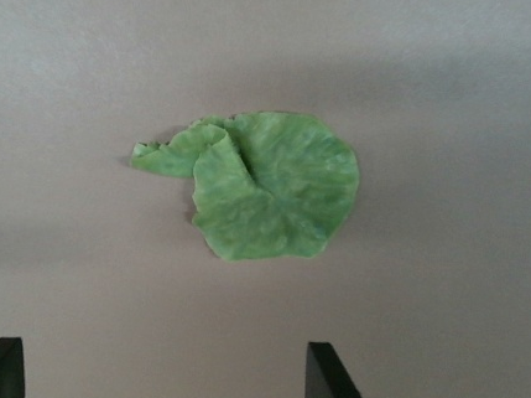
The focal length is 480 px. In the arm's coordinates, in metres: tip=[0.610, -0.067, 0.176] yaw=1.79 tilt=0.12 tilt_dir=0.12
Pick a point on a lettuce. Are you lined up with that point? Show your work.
Lettuce: pixel (266, 185)
Where the gripper would land: (183, 223)
Offset right in the picture ≈ 0.057 m
Offset up in the picture ≈ 0.027 m
Picture right, in the arm's axes = (cos(yaw), sin(yaw)) = (cos(1.79), sin(1.79)) = (-0.217, 0.976)
Picture up, in the arm's axes = (-sin(yaw), cos(yaw)) = (-0.976, -0.217)
Move = offset right · picture right + offset up · picture up = 0.057 · (-0.217, 0.976) + 0.027 · (-0.976, -0.217) = (-0.039, 0.050) m
Target = tip + move = (0.610, -0.067) + (-0.039, 0.050) = (0.571, -0.017) m
Distance to move = √((-0.039)² + 0.050²) = 0.063 m
Lined up (within 0.02 m)? 0.063 ≥ 0.02, so no
